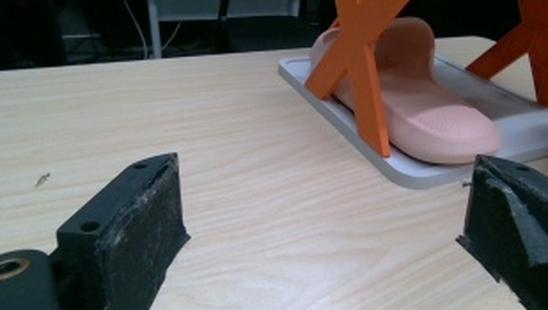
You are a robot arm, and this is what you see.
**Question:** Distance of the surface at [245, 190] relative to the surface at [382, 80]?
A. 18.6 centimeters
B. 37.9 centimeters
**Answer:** A

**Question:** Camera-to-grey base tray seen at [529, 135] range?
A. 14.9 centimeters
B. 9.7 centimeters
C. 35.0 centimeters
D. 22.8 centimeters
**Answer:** C

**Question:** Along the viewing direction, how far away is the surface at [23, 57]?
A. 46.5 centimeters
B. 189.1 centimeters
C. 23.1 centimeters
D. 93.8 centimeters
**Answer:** B

